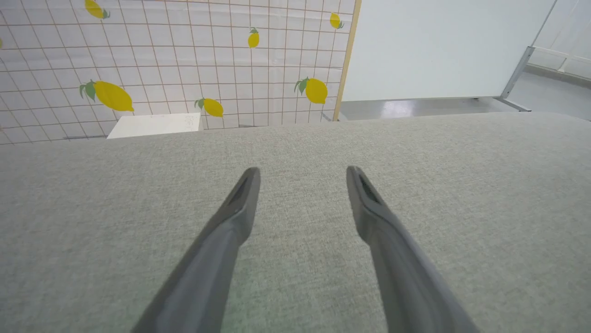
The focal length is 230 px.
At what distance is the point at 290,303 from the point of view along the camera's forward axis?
0.104 meters

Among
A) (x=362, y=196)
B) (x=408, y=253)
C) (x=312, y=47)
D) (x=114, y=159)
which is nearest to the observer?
(x=408, y=253)

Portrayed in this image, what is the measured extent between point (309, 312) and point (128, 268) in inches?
3.65

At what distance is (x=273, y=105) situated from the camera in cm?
76.3

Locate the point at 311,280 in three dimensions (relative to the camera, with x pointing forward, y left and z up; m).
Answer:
(0.113, -0.009, -0.061)

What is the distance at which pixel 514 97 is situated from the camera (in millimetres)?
1497

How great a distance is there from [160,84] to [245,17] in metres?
0.302

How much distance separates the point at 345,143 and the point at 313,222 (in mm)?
106

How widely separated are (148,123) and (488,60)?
5.092 ft

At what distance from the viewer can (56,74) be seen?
1.796 ft

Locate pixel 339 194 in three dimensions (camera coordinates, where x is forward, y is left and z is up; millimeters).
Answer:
(163, -33, -26)

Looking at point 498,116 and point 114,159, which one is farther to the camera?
point 498,116

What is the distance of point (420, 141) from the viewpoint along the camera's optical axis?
0.237 metres

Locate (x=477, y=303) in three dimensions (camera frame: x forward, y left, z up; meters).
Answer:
(0.108, -0.092, -0.072)

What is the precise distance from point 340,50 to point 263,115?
0.324 metres

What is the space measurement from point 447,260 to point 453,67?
1.293m

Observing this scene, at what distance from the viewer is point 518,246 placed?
0.136 meters

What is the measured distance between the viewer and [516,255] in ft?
0.429

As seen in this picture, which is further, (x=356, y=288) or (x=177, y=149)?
(x=177, y=149)

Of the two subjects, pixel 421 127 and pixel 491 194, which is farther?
pixel 421 127

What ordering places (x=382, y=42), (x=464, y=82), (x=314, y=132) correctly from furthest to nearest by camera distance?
1. (x=464, y=82)
2. (x=382, y=42)
3. (x=314, y=132)

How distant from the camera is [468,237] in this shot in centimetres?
13.9

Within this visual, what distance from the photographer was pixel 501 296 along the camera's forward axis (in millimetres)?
111
